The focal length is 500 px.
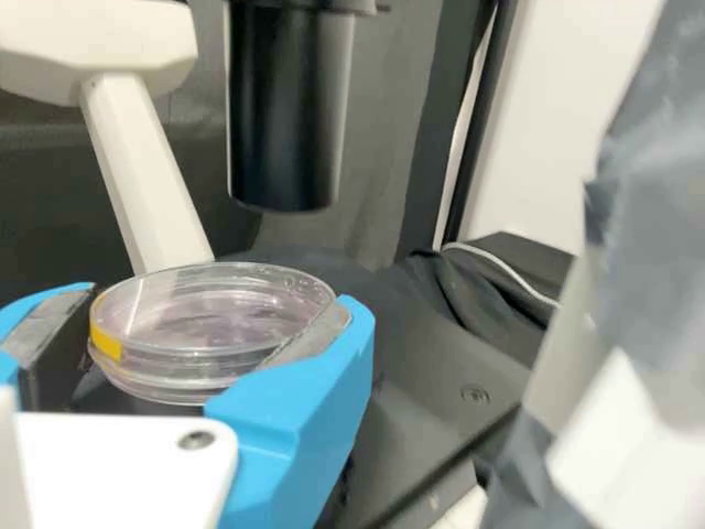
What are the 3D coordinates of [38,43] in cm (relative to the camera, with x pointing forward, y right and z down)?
(25.5, -16.1, -11.3)

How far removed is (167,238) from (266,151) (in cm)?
14.2

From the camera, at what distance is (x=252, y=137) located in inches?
5.76

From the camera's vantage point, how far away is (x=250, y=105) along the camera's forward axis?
0.143 meters

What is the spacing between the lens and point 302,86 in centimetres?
14.0

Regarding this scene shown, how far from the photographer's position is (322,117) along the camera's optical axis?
146 mm

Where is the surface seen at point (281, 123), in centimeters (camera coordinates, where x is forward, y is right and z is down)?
(14.3, -2.0, -4.0)

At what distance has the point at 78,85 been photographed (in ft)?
0.904

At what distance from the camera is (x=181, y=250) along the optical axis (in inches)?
10.55

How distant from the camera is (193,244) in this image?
0.274 meters

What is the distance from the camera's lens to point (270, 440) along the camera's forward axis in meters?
0.071

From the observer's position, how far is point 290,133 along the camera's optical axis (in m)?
0.144

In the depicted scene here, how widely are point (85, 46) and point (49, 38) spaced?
0.057 ft

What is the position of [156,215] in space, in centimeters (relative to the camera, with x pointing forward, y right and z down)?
(26.8, -10.5, -2.6)

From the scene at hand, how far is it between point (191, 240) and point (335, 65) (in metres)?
0.163
